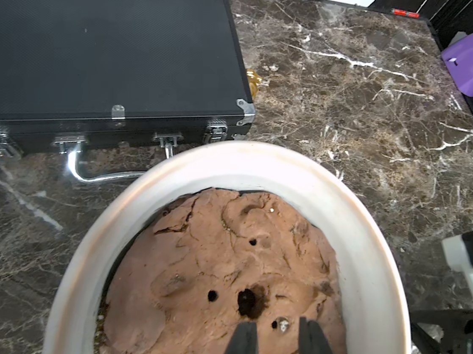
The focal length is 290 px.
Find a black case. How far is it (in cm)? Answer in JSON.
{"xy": [62, 49], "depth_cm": 29.2}
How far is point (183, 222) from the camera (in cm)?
21.2
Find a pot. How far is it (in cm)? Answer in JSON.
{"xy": [240, 165], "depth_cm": 21.1}
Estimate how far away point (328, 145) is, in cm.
44.5
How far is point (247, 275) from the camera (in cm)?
21.2
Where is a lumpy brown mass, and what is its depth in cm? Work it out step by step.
Position in the image: (232, 261)
Endpoints: (107, 311), (340, 309)
Size in pixels = √((340 - 107)² + (311 - 309)²) = 233 px
Actual size ≈ 16.9 cm
Distance from the camera = focal length · actual size / size in pixels = 290 · 16.9 / 233 = 21.0 cm
